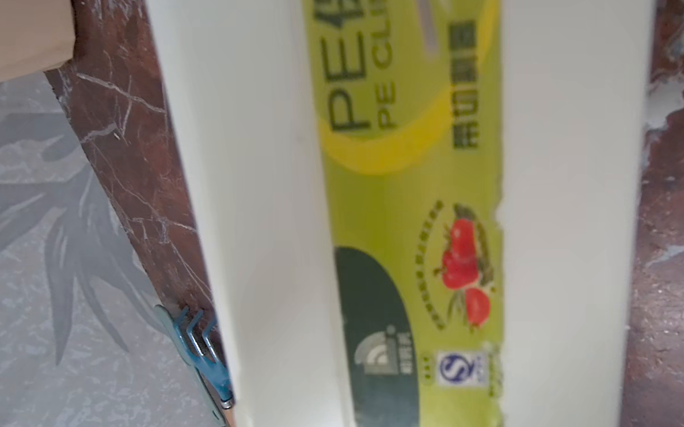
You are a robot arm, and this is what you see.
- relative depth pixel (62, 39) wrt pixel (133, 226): -102 millimeters
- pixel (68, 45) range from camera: 405 millimeters
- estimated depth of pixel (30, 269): 518 millimeters
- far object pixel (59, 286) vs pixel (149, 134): Pixel (59, 286)
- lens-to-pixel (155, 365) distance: 588 millimeters
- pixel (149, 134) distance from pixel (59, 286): 267 millimeters
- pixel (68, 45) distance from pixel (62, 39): 8 millimeters
